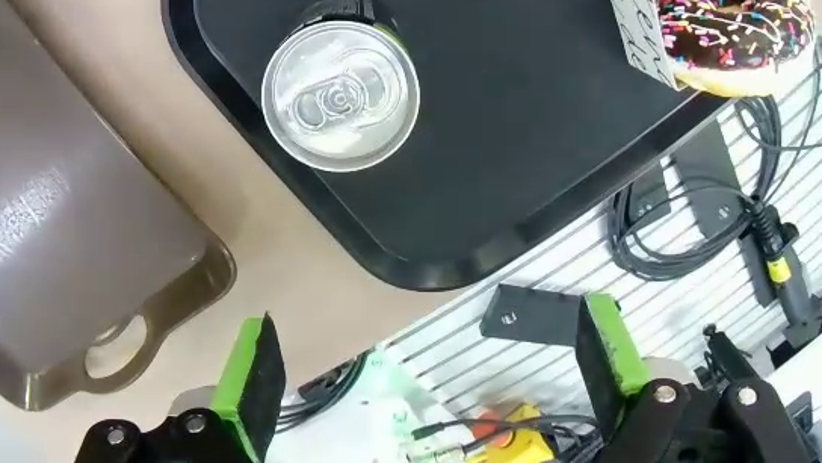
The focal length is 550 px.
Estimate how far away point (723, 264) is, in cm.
56.7
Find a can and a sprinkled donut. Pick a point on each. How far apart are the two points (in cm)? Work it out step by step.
Can: at (340, 87), depth ≈ 17.6 cm
Sprinkled donut: at (736, 26), depth ≈ 21.4 cm
Gap in the image plane ≈ 18.3 cm
Depth gap = 21.4 − 17.6 = 3.8 cm
Distance = √(gap in the image plane² + depth gap²) = √(18.3² + 3.8²) = 18.7 cm
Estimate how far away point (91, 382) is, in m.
0.351
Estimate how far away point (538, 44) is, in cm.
29.4
